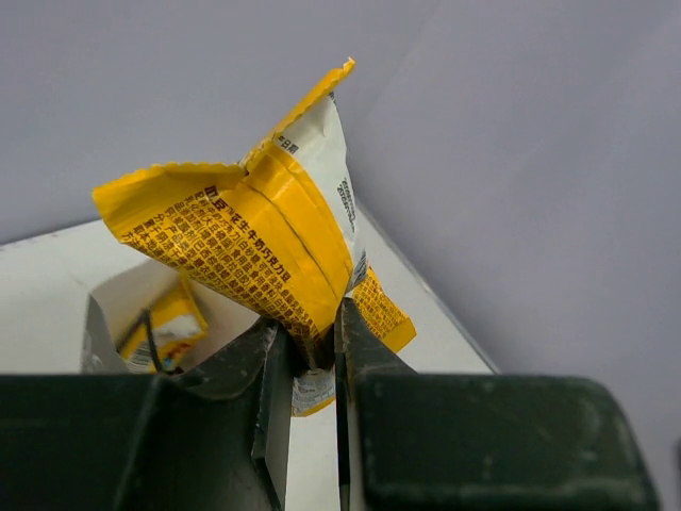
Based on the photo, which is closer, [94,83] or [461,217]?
[94,83]

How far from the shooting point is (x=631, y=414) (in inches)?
23.62

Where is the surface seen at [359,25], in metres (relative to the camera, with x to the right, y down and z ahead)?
(0.034, -0.296, 0.524)

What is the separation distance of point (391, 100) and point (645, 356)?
529mm

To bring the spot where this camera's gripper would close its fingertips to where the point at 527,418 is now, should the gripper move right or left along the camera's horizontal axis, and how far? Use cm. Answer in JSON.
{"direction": "right", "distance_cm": 2.0}

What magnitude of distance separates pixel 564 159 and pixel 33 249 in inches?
25.85

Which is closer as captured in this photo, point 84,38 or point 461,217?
point 84,38

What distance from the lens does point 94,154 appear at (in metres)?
0.43

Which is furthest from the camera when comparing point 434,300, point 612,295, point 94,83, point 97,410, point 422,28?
point 434,300

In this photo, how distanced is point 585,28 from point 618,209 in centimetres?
22.2

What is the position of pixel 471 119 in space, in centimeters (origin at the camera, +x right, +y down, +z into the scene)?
(20.5, -20.5, 61.1)

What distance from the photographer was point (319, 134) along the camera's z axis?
0.369ft

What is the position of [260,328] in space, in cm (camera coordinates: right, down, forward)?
(-1.9, 1.8, 11.0)

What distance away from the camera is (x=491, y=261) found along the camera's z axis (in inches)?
26.20

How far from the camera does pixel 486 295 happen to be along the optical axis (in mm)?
691

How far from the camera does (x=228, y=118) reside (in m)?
0.52

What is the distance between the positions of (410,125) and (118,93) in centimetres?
44.4

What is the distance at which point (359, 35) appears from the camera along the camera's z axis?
0.54m

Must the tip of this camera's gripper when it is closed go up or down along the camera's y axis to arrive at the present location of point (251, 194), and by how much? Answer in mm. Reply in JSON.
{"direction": "up", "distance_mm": 32}

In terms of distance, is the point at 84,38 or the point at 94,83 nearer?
the point at 84,38

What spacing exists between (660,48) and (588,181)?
157 millimetres

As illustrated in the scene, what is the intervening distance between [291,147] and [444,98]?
1.942ft

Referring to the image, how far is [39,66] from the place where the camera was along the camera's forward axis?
0.33m

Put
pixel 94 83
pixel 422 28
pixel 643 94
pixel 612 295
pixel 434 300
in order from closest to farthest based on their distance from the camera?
pixel 94 83
pixel 643 94
pixel 612 295
pixel 422 28
pixel 434 300

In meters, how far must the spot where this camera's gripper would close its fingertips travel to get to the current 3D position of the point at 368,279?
0.02

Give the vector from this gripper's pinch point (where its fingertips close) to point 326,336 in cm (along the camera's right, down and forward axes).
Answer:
(0.4, 0.5, -3.0)

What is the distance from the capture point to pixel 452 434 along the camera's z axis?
3.1 cm
